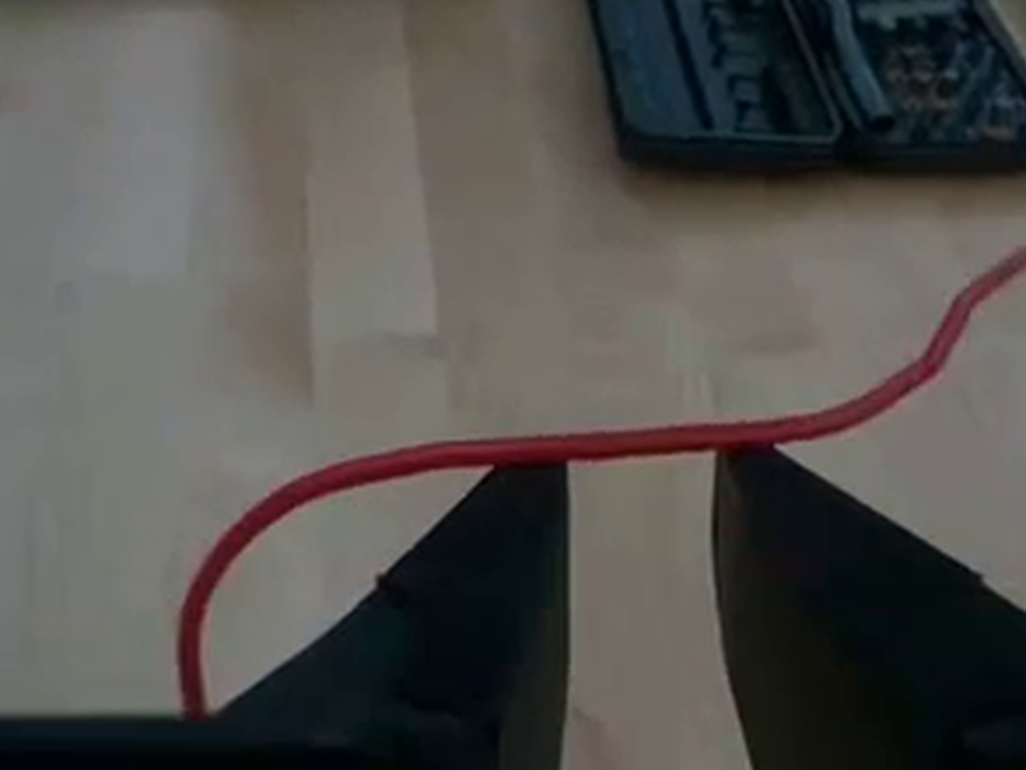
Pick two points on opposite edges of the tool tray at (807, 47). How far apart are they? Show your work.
Physical size ≈ 17.7 cm
Edges: (600, 43), (1010, 43)
Size in pixels = 1010 - 600 = 410 px
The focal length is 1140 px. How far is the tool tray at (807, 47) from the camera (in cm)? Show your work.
Distance from the camera = focal length · physical size / size in pixels = 1140 · 17.7 / 410 = 49.2 cm
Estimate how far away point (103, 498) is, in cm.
33.8
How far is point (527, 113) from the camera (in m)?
0.465
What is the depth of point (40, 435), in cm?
35.1
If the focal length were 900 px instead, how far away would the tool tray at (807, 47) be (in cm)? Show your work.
Distance from the camera = focal length · physical size / size in pixels = 900 · 17.7 / 410 = 38.9 cm
